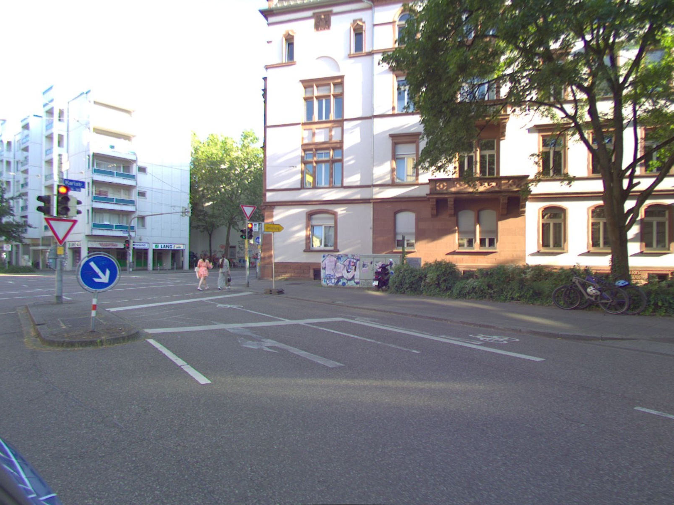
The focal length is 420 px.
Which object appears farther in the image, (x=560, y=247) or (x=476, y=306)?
(x=560, y=247)

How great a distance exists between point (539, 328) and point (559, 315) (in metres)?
2.05

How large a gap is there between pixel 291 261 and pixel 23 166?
46823 millimetres

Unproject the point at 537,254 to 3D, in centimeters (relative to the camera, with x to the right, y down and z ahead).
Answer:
(1079, 10, 2234)

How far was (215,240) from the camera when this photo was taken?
6903 cm

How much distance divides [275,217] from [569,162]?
17149 millimetres

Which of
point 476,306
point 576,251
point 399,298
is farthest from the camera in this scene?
point 576,251

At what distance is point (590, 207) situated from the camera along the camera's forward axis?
21.7 m

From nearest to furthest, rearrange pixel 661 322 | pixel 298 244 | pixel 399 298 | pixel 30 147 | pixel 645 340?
pixel 645 340 → pixel 661 322 → pixel 399 298 → pixel 298 244 → pixel 30 147

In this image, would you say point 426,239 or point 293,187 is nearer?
point 426,239

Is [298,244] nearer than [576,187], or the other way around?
[576,187]

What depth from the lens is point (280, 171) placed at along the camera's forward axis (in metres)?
26.8

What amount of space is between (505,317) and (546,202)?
1391 centimetres

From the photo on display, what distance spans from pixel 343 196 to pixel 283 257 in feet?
17.5

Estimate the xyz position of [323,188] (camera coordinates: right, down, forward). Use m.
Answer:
(-0.79, -3.82, 25.92)

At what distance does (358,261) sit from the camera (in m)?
20.6

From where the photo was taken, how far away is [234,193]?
224 feet

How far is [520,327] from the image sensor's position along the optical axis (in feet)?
31.0

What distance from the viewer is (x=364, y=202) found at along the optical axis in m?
25.1

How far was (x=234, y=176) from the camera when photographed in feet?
189

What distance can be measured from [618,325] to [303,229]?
754 inches

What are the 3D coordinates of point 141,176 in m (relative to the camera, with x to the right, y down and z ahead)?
(-22.40, -8.55, 48.87)

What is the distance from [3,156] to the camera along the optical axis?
194ft
